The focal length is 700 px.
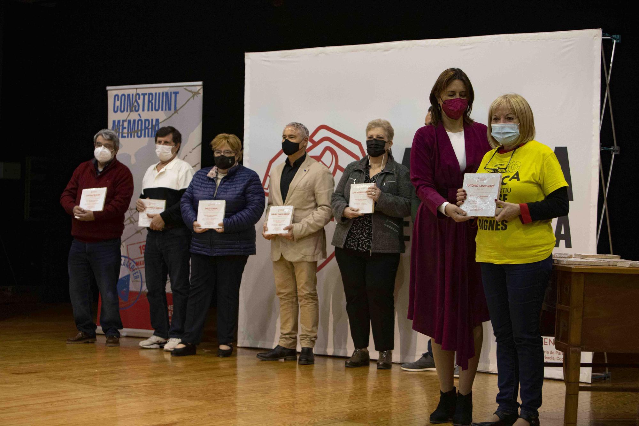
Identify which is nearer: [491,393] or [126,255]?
[491,393]

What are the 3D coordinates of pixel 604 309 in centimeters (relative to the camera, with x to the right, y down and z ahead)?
(115, 39, 284)

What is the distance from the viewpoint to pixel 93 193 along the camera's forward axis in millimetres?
5211

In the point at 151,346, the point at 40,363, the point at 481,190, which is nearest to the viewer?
the point at 481,190

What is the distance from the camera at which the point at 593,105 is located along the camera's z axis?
423 centimetres

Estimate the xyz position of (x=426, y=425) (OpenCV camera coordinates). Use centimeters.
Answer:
(46, 91, 302)

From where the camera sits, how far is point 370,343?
4.88m

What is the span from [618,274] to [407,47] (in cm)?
244

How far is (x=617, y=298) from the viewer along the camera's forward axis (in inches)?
112

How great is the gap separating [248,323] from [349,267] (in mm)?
1146

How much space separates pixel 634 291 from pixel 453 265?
0.73 m

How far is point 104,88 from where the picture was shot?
25.0 feet

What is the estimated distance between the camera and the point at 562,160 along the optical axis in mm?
4309

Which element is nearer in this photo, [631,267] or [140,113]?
[631,267]

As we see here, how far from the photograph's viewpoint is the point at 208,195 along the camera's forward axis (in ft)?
16.2

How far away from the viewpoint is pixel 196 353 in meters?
5.02

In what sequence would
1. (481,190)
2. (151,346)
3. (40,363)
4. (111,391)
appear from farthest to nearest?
(151,346) → (40,363) → (111,391) → (481,190)

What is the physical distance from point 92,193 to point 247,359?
5.56 feet

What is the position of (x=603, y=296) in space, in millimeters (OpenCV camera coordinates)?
(1151, 339, 2850)

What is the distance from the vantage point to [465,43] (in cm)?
459

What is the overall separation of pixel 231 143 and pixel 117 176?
41.1 inches

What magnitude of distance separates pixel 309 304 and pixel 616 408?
2.05 m

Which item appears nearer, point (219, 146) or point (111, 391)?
point (111, 391)
